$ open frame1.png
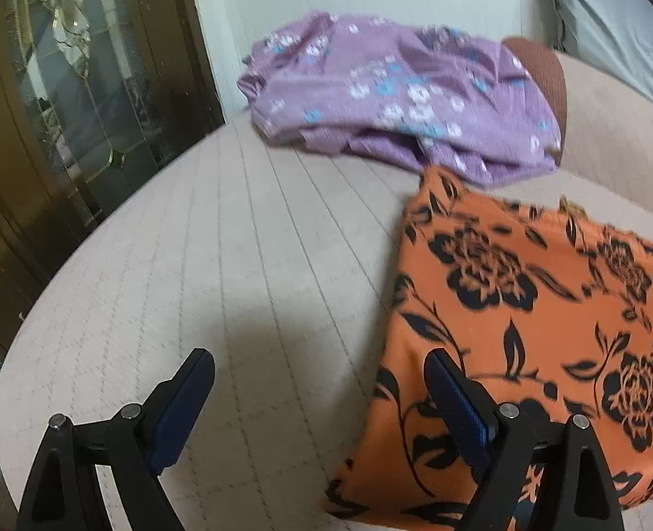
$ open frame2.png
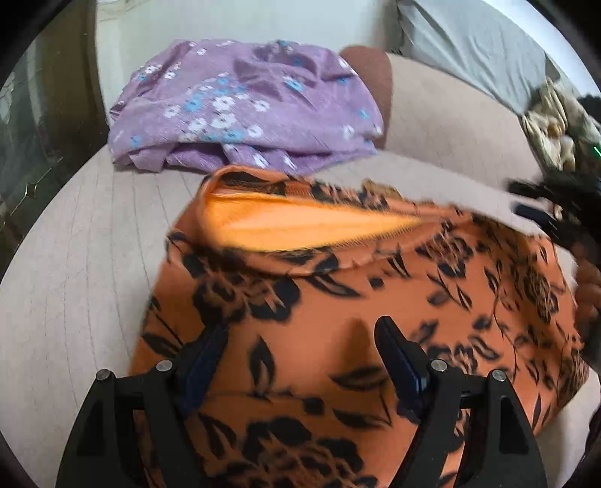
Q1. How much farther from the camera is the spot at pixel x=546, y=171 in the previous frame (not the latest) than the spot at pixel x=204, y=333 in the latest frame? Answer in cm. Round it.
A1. 22

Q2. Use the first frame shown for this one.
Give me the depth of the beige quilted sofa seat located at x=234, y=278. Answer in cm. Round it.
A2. 21

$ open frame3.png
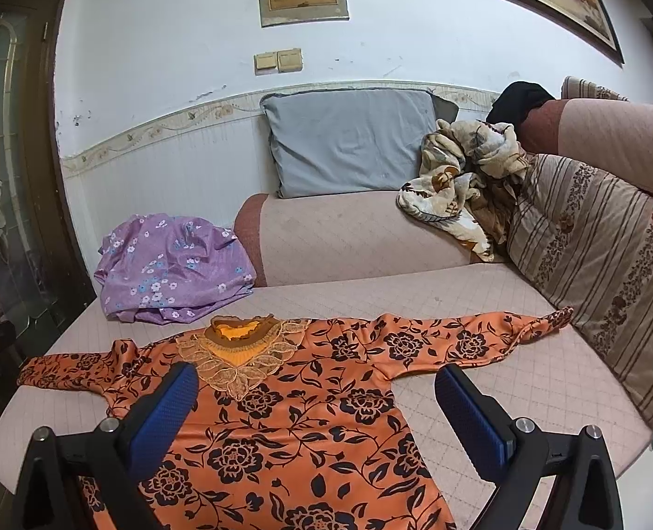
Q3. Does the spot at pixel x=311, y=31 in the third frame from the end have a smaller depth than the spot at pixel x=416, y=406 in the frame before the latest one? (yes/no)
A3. No.

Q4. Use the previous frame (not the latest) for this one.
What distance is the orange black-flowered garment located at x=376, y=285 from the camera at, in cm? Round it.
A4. 15

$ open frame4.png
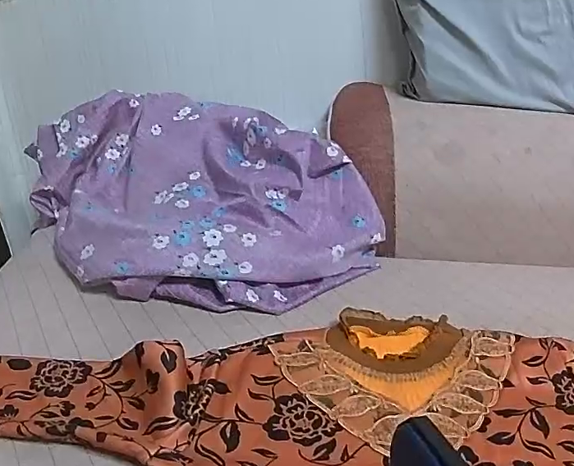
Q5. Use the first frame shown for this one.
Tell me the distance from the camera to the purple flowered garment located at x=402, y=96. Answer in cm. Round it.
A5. 27

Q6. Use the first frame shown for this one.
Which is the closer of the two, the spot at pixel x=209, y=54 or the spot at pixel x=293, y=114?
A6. spot at pixel x=293, y=114

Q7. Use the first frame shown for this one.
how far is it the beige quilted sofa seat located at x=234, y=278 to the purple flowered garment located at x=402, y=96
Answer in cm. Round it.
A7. 26

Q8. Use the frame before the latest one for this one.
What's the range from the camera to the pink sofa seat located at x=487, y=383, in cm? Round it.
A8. 38

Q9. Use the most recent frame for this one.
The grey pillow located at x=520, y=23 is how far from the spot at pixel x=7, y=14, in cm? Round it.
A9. 111

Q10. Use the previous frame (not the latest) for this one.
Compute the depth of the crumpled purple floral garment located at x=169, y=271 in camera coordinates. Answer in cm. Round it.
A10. 68

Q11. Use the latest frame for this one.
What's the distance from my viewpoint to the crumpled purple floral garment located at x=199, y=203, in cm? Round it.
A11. 72

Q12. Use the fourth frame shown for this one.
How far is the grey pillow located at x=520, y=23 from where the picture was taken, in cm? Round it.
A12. 80

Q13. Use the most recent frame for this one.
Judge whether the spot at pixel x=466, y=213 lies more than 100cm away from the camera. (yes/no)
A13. No.

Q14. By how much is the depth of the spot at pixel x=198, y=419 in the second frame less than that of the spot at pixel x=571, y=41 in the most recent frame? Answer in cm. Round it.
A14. 71

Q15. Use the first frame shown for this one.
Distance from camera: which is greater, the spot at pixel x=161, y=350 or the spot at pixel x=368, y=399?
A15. spot at pixel x=161, y=350

